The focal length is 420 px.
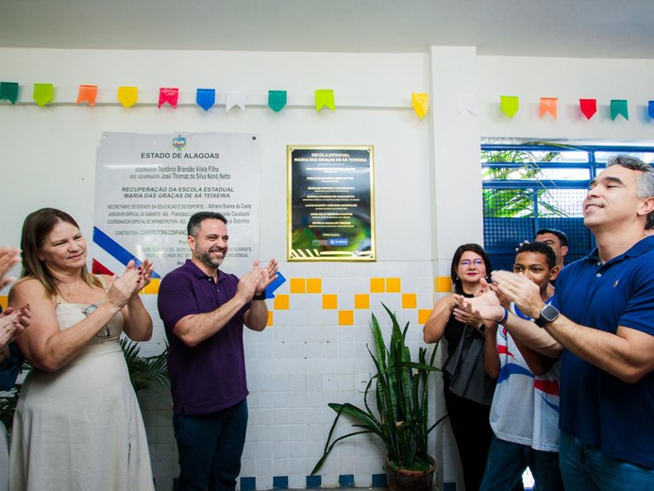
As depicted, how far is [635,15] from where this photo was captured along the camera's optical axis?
9.37 feet

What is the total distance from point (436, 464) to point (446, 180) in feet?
6.81

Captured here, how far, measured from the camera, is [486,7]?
2782 mm

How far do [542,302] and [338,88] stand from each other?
2470 mm

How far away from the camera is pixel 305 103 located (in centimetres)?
326

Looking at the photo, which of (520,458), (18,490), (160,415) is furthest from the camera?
(160,415)

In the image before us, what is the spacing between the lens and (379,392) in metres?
2.89

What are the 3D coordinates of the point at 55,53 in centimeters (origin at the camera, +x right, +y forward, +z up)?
(-208, 323, 147)

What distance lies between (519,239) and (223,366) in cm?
241

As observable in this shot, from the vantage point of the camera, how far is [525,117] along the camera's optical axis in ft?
11.0

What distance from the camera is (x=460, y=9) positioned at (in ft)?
9.25

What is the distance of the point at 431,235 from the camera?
3.24 meters

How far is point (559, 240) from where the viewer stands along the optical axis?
2.82 metres

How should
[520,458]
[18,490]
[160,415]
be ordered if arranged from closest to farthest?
[18,490] < [520,458] < [160,415]

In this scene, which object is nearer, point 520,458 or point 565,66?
point 520,458

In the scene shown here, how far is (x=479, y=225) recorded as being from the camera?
313cm

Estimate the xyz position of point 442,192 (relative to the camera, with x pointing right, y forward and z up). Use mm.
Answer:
(868, 3151, 402)

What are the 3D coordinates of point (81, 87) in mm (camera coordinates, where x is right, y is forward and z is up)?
(-1829, 3144, 1178)

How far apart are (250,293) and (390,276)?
143 centimetres

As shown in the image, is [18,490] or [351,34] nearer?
[18,490]

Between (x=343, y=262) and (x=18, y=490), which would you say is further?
(x=343, y=262)

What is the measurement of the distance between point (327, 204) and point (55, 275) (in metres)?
1.89

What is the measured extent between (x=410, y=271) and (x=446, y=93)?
4.61 feet
